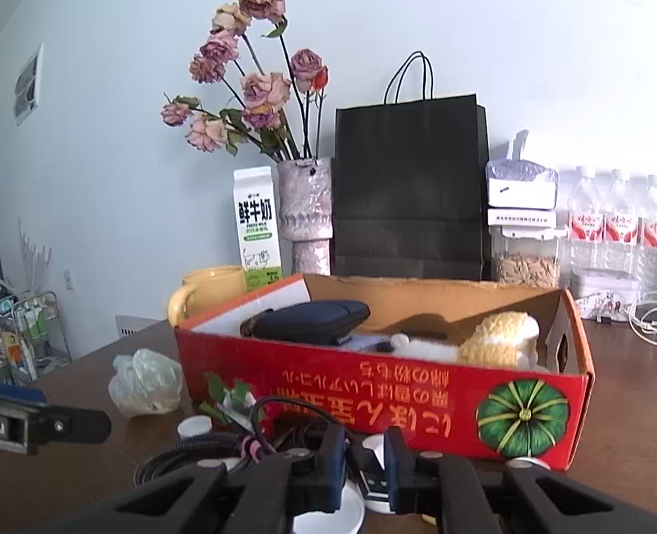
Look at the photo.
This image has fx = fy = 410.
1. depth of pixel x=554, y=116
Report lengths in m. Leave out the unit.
0.590
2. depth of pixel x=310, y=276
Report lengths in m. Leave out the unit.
0.534
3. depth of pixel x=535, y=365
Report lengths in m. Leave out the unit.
0.300
